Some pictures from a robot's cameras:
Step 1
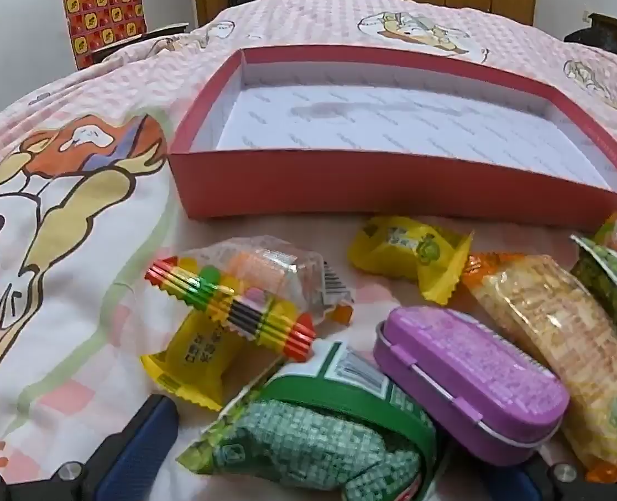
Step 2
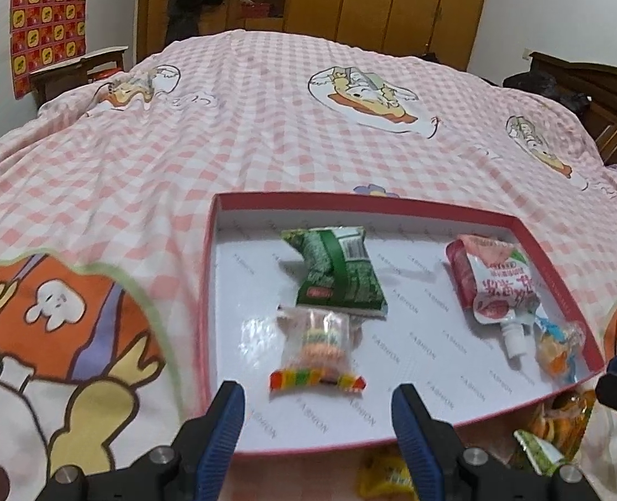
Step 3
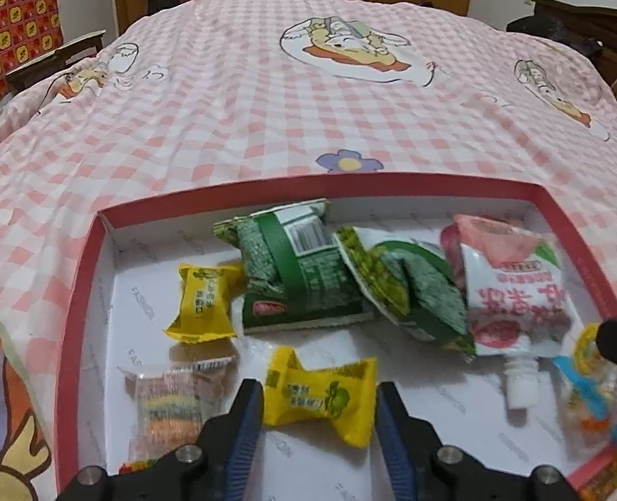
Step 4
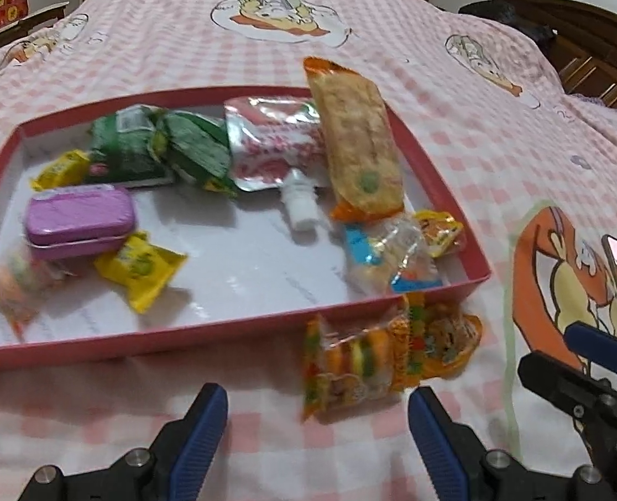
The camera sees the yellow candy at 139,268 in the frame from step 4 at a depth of 13.4cm.
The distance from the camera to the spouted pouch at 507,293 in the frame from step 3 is 13.7cm.
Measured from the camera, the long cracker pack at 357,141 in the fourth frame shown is 17.8cm away.
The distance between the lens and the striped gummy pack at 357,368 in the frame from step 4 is 12.8cm.
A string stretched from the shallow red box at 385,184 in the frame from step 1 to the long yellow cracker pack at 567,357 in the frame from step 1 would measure 9.0cm.
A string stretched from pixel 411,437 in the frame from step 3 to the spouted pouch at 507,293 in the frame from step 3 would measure 9.3cm.
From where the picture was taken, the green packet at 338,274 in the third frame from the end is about 19.5cm away.
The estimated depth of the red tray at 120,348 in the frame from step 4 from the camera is 11.5cm.
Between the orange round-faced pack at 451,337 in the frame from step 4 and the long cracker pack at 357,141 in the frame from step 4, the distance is 11.4cm.
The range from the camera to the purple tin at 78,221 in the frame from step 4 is 12.8cm.
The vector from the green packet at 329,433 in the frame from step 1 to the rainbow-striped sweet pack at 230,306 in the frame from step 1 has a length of 4.3cm.
